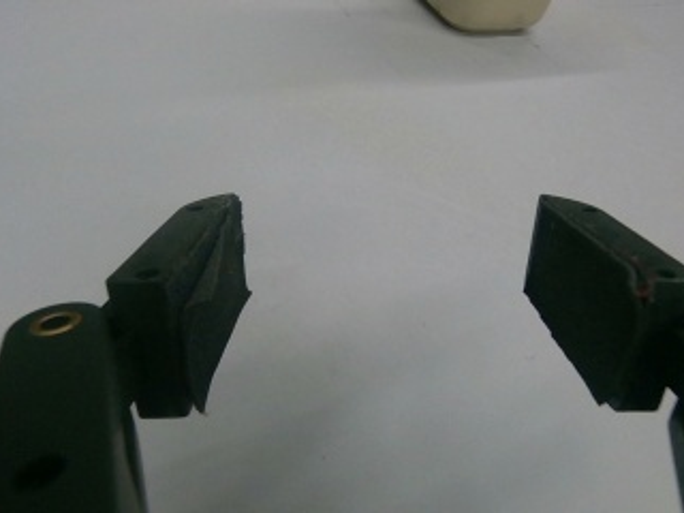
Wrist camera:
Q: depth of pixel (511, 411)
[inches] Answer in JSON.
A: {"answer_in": 5.6}
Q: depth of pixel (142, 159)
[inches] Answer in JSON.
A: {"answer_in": 7.2}
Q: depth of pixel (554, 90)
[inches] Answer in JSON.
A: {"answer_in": 10.9}
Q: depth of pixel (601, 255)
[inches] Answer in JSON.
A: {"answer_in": 3.2}
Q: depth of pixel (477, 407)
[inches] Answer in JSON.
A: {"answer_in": 5.6}
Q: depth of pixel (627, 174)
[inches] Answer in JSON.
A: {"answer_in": 9.3}
